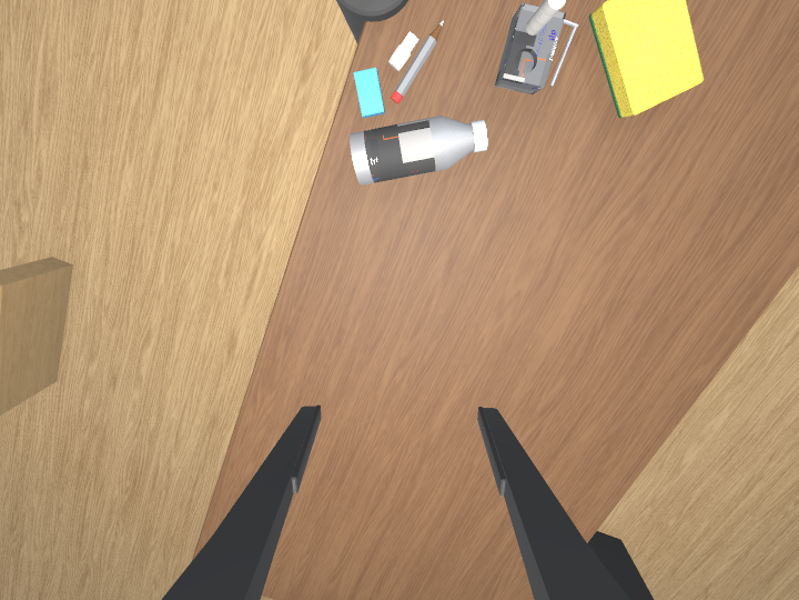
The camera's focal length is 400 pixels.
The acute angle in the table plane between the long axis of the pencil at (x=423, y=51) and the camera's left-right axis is 56°.
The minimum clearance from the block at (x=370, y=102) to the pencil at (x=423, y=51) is 0.9 centimeters.
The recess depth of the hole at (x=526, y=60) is 1.2 centimeters.
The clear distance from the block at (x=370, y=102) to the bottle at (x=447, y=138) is 1.6 centimeters.
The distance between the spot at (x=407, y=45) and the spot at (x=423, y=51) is 1.7 centimeters.
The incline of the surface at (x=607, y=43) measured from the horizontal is 89°.
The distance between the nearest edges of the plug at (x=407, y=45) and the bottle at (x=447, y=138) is 5.3 centimeters.
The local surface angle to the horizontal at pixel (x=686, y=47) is 0°.
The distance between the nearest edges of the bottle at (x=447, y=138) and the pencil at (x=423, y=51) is 2.5 centimeters.
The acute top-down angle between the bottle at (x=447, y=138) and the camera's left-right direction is 10°.
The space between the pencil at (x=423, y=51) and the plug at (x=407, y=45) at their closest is 0.5 centimeters.
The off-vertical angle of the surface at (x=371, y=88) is 90°.
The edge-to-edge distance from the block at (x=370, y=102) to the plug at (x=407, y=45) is 1.4 centimeters.
